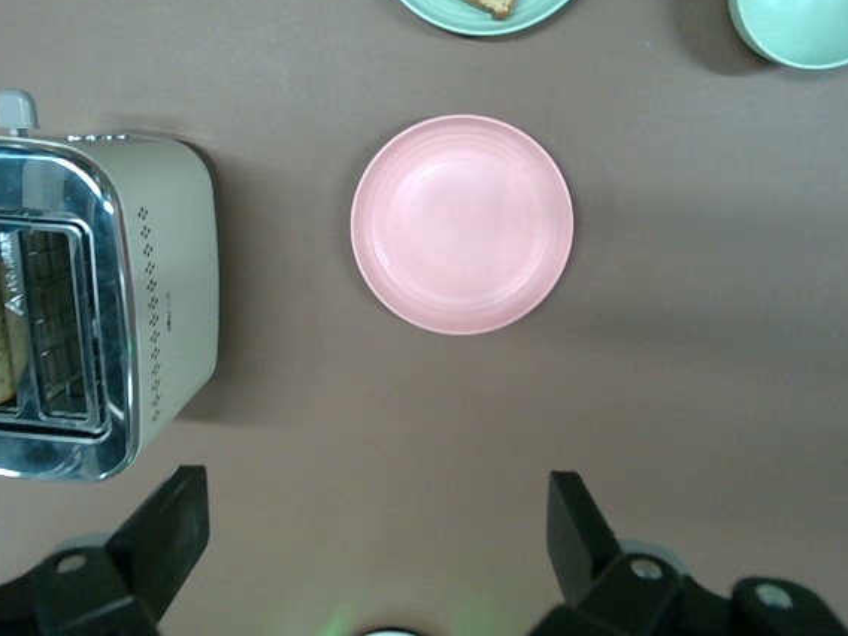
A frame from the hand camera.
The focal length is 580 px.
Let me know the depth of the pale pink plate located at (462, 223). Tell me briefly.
Depth: 54 centimetres.
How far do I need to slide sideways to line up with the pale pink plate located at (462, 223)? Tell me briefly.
Roughly 5 centimetres right.
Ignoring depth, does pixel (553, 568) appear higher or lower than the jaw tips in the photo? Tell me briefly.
Pixel (553, 568) is lower in the photo.
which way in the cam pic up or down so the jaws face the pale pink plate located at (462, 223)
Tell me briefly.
Shift up, then it points at the pale pink plate located at (462, 223).
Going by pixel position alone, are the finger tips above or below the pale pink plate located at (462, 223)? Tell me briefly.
The finger tips appear below the pale pink plate located at (462, 223) in the picture.
